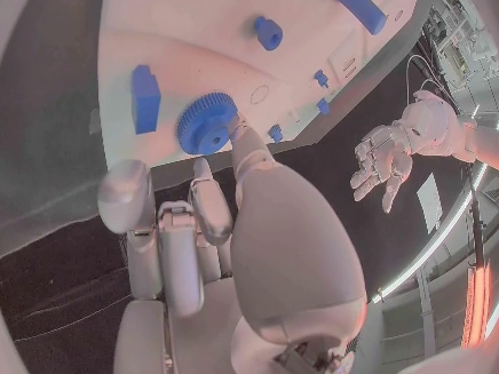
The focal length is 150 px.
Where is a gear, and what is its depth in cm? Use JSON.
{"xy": [206, 121], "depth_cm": 11.6}
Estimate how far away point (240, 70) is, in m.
0.111
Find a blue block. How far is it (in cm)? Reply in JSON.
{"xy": [145, 97], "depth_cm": 5.8}
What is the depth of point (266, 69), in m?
0.110
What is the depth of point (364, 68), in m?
0.249
